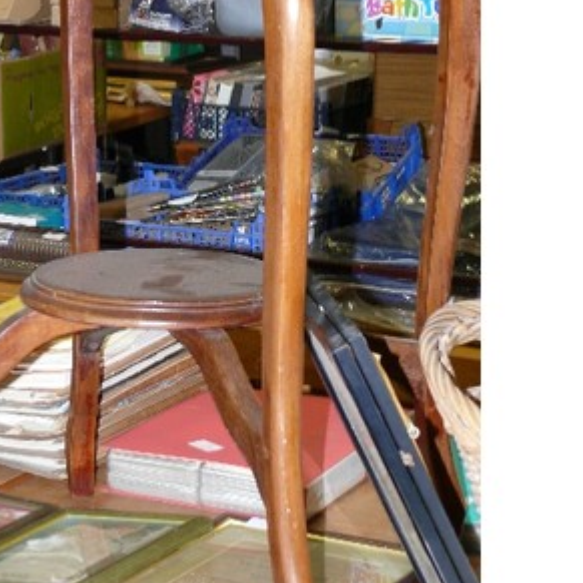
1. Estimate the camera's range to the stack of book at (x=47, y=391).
9.2 ft.
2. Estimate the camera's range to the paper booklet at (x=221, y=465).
8.8 ft.
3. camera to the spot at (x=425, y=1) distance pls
11.4 ft.
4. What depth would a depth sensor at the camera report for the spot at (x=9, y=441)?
9.1 ft.
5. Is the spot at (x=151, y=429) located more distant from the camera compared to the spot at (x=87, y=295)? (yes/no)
Yes.
